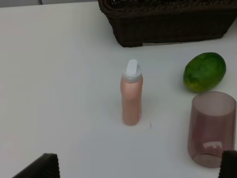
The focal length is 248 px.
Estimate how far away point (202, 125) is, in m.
0.341
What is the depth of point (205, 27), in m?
0.498
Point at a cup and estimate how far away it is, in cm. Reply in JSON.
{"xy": [211, 128], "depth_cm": 33.6}
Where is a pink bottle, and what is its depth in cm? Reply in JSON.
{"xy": [131, 96], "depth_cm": 34.7}
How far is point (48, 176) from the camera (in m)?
0.098
